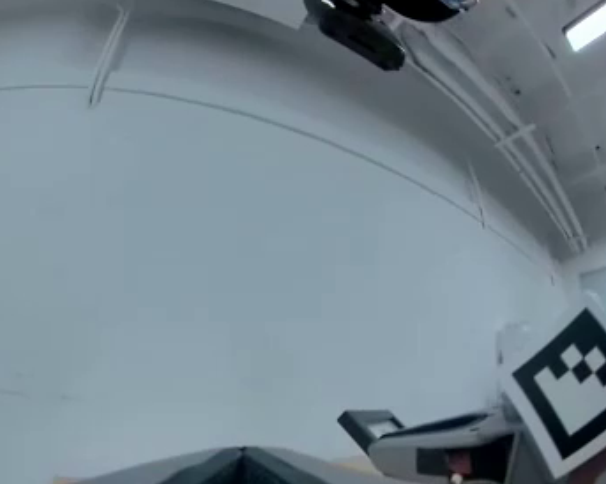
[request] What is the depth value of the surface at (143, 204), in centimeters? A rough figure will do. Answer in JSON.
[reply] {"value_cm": 69}
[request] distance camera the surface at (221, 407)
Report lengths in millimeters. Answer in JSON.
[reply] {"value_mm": 580}
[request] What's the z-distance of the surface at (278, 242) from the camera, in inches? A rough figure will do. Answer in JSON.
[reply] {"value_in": 34}
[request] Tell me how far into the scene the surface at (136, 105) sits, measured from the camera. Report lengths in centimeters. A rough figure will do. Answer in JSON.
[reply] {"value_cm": 81}
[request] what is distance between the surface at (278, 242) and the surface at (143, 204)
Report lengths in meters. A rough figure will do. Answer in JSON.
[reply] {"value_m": 0.42}
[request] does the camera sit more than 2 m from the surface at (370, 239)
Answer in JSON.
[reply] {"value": false}
